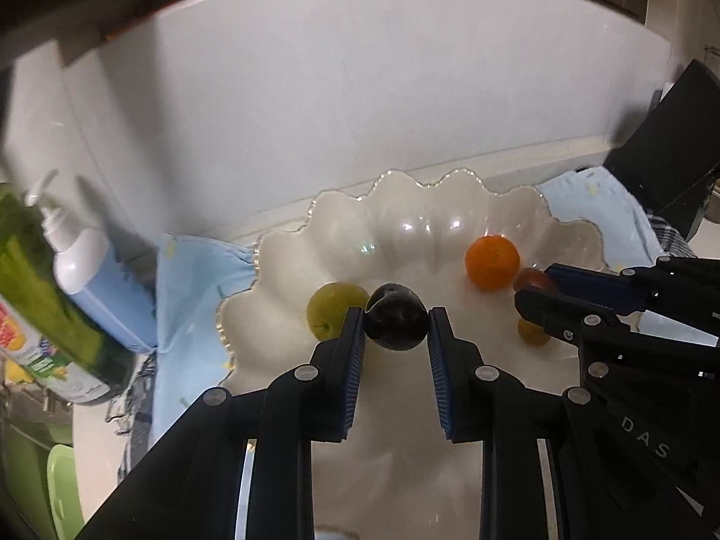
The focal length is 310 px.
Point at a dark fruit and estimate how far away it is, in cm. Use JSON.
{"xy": [395, 320], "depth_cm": 11.0}
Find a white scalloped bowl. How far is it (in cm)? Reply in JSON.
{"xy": [395, 485], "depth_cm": 13.4}
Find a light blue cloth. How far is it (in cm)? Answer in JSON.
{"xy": [198, 273], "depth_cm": 22.4}
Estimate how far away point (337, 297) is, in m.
0.194
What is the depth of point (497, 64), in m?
0.235
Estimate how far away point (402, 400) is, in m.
0.187
